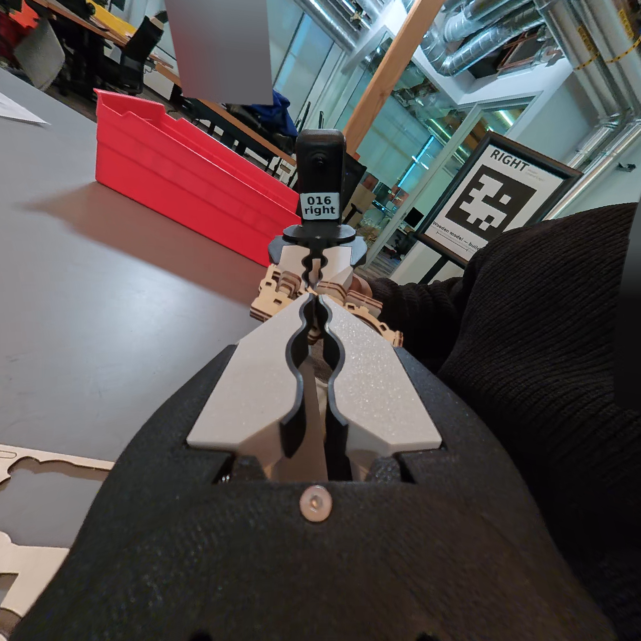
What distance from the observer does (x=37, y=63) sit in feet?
6.81

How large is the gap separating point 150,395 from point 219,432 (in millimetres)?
155

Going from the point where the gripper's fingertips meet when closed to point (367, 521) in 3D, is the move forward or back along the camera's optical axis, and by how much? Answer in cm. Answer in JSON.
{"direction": "back", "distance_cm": 10.5}

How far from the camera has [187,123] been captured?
48.0 cm

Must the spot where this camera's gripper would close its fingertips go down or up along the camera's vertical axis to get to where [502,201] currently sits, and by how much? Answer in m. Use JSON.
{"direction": "up", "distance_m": 0.301}

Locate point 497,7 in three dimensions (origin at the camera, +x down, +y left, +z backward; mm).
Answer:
(-2539, -1440, -2182)

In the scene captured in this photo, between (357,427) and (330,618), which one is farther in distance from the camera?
(357,427)

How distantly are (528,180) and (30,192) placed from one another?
0.94 meters

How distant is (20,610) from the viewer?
9.9 cm

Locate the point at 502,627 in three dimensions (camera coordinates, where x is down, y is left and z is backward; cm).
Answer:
(4.3, -2.5, -3.8)

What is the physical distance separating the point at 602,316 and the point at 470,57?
13.425ft

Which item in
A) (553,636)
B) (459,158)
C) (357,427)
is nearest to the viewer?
(553,636)

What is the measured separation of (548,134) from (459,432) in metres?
3.62

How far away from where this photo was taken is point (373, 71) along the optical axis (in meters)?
4.51

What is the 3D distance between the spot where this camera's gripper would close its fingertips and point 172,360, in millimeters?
145

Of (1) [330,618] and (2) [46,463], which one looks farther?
(2) [46,463]

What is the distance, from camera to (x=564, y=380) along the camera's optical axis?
19.9 cm

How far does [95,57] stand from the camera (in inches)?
101.95

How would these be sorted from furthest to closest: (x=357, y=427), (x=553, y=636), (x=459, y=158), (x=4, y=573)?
(x=459, y=158)
(x=4, y=573)
(x=357, y=427)
(x=553, y=636)

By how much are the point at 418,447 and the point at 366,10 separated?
5773 millimetres

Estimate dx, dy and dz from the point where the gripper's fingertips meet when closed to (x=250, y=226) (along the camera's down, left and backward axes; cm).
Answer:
(-12.8, 10.6, -25.4)

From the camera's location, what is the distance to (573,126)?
2446mm

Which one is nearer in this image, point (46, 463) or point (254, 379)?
point (254, 379)

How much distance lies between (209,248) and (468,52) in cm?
403.6

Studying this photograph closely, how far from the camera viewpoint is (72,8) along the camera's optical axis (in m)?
2.28

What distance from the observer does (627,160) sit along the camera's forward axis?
2.23 m

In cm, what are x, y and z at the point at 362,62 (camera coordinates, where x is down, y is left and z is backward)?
(-443.4, -71.6, -463.0)
